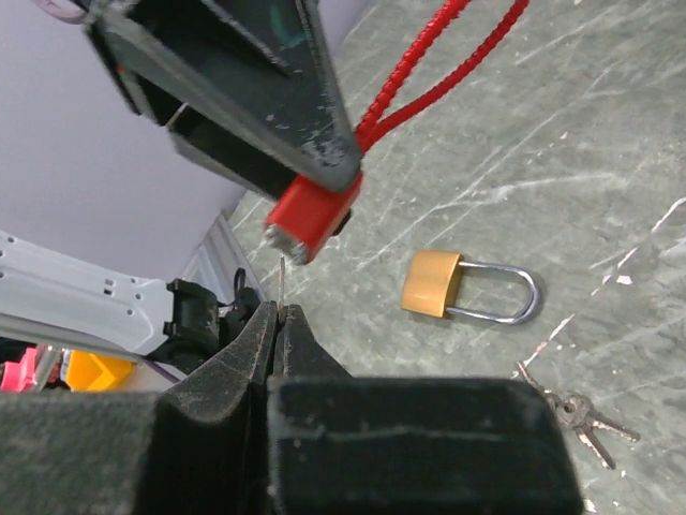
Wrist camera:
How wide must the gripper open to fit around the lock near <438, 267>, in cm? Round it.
4 cm.
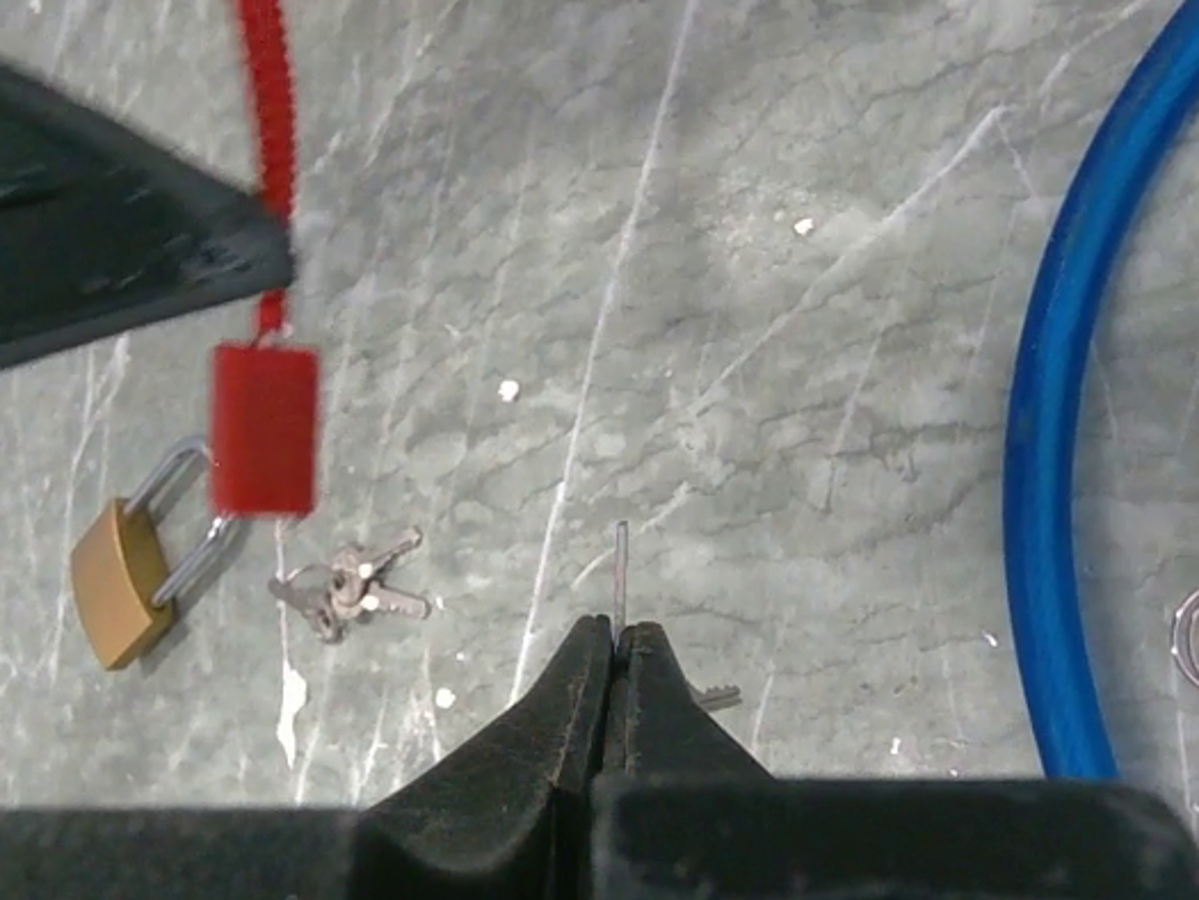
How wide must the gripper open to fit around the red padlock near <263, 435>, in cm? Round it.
2 cm.
